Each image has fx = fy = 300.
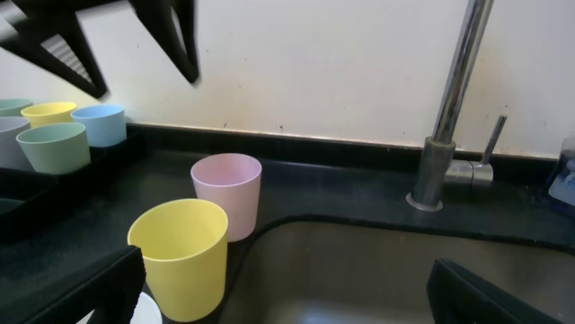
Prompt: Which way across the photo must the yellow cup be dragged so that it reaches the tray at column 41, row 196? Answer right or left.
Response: left

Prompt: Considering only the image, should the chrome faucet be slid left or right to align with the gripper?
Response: left

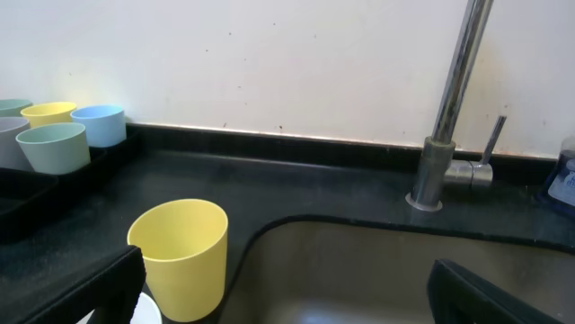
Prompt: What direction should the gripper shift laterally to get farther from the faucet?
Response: left

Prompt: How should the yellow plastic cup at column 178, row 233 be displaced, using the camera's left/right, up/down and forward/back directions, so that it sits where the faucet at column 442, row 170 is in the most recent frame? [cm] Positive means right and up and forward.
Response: 29.6, 5.6, 10.1

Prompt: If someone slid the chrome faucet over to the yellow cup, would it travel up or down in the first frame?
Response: down

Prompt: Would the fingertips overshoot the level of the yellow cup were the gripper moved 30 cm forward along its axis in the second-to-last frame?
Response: yes

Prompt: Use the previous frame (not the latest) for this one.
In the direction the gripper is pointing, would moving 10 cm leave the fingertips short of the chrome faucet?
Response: yes

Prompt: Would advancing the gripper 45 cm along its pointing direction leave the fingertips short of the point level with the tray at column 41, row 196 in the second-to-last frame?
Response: no

